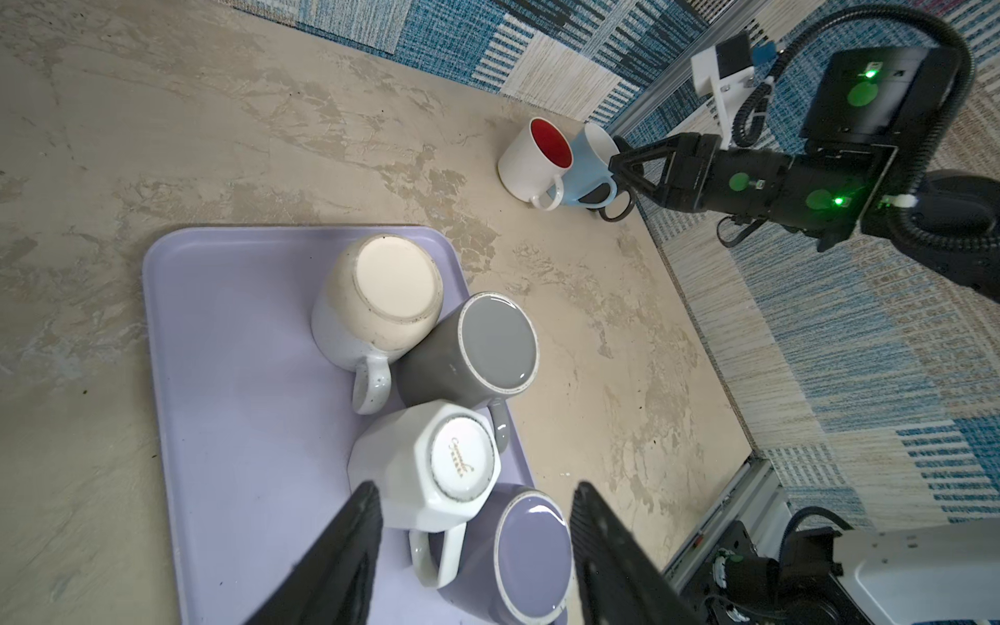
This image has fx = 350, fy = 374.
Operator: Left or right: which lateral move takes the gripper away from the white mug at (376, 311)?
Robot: right
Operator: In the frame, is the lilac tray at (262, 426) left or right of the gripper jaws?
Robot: left
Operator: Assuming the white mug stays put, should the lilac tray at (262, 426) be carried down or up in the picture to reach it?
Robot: up
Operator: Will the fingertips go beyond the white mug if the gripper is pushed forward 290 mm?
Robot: Yes.
